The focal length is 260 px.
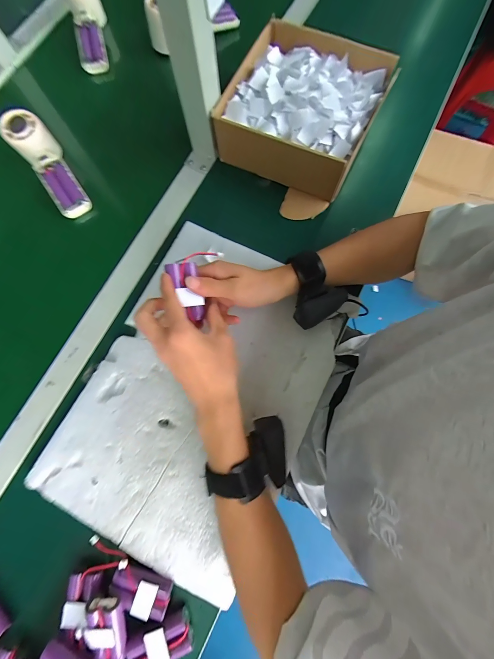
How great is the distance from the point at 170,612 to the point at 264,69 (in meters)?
0.703

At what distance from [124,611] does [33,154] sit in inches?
24.55

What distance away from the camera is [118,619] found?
0.890 feet

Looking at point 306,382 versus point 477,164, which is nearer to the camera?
point 306,382

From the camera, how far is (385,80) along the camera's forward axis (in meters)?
0.390

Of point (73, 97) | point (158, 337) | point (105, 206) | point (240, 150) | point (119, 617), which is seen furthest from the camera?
point (105, 206)

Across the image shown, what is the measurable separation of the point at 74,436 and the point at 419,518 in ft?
1.203

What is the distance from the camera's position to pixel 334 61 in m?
0.377

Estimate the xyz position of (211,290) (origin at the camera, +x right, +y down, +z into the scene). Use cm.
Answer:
(-3.8, -4.3, 28.1)

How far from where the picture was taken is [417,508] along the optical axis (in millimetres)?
186

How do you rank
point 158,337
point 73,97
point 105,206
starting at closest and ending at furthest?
1. point 158,337
2. point 73,97
3. point 105,206

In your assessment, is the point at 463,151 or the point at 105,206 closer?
the point at 105,206

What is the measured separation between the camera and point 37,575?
12.05 inches

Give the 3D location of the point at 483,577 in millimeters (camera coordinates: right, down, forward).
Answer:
(128, 134, 138)

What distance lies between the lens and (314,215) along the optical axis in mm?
392

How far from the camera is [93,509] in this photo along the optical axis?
1.003ft

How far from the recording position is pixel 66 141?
1.998 ft

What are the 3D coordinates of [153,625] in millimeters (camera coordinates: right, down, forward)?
(-100, 317, 276)

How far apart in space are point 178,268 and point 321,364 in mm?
215

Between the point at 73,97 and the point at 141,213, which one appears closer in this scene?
the point at 73,97

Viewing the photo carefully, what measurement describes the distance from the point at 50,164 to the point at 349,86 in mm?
461

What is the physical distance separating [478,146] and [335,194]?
3.127 ft

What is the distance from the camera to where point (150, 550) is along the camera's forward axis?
0.980 feet
